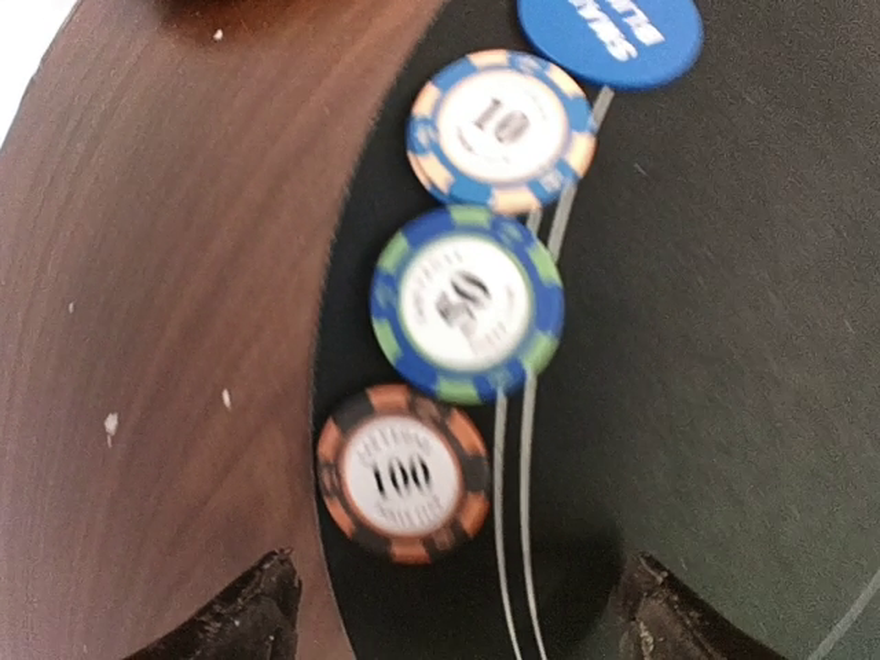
If the hand keeps moving straight where it points, how far until the fingertips are level with the blue-white chip seen at (465,296)? No need to be exact. Say it as you would aloud. three centimetres
In tool terms, how much left/right and up/down until the tool tip points at the blue-white chip seen at (465,296)? No need to be exact. Say it as you would aloud. right zero centimetres, up six centimetres
